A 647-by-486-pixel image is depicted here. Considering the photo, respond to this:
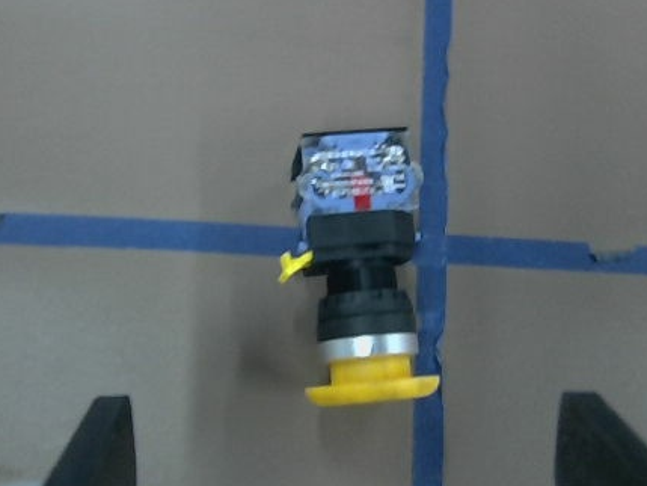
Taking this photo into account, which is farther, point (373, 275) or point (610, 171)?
point (610, 171)

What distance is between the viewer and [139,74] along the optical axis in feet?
0.756

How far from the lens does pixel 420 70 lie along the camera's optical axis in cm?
24.4

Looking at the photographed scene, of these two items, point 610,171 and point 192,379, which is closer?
point 192,379

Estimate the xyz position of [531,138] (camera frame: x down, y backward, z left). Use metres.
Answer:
(-0.036, -0.245, -0.071)

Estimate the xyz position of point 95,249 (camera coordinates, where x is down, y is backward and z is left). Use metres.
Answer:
(0.002, -0.220, 0.072)

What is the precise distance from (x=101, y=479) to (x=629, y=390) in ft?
0.595

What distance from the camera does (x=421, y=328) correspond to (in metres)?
0.231

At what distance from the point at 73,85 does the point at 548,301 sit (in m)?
0.172

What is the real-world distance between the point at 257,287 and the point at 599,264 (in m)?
0.115

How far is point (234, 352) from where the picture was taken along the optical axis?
8.72 inches

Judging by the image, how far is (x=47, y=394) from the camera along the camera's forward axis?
0.212 metres

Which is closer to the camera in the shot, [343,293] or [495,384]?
[343,293]

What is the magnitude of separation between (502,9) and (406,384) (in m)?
0.138

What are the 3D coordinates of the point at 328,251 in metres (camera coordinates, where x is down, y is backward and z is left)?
(0.002, -0.201, -0.001)

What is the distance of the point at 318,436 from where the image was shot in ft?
0.726

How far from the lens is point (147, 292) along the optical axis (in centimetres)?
22.0

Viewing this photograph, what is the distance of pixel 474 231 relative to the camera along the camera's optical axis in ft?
0.780

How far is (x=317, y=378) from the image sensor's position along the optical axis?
0.735 ft

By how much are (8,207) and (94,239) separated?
29mm
